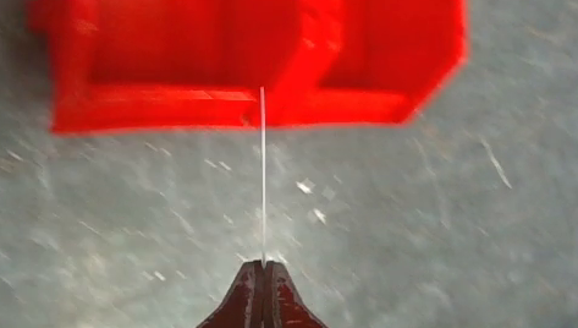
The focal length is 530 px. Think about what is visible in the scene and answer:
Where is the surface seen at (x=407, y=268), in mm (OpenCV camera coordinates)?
(97, 87, 434)

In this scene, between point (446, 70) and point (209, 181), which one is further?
point (446, 70)

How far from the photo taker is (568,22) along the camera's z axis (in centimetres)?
58.0

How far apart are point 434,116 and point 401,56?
0.10 m

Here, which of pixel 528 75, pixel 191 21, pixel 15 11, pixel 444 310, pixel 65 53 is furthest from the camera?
pixel 528 75

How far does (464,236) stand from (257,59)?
0.29 m

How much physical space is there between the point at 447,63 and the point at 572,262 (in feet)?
1.28

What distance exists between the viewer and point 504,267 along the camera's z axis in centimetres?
52.3

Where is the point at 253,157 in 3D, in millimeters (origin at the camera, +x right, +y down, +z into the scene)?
(-23, -4, 341)

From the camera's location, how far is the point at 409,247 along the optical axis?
43.5 centimetres

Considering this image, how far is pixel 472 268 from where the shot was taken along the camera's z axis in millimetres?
491

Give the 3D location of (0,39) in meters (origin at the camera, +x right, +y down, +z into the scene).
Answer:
(-0.138, -0.059, 0.252)

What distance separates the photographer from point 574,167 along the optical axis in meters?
0.60

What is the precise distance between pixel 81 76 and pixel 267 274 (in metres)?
0.14

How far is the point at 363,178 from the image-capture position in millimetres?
401

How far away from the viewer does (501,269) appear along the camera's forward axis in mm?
519

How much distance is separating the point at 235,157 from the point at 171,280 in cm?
8.5

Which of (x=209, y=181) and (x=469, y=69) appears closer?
(x=209, y=181)

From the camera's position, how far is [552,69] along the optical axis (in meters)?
0.56

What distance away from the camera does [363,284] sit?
1.325 feet

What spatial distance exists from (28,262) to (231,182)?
0.12m

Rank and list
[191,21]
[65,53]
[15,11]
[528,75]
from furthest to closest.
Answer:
[528,75] → [191,21] → [15,11] → [65,53]

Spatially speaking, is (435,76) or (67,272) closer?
(67,272)
